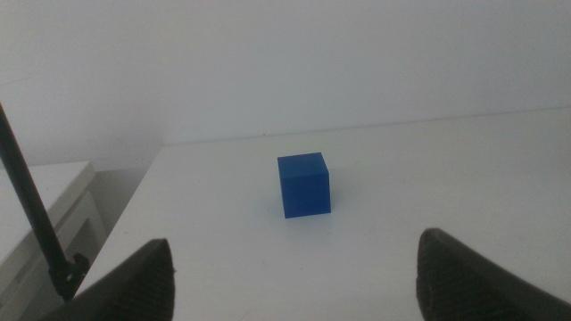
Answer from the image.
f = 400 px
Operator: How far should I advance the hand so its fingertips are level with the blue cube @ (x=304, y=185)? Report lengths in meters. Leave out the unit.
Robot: 0.281
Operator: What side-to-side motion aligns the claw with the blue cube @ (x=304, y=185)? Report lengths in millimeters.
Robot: right 17
